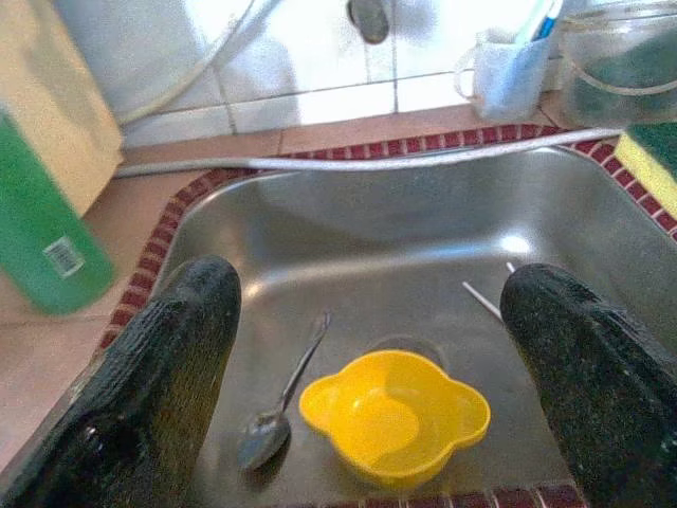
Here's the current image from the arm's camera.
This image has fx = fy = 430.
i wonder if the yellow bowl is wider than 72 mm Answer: yes
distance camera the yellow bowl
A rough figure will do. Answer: 367 mm
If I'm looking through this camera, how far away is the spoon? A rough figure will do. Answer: 405 mm
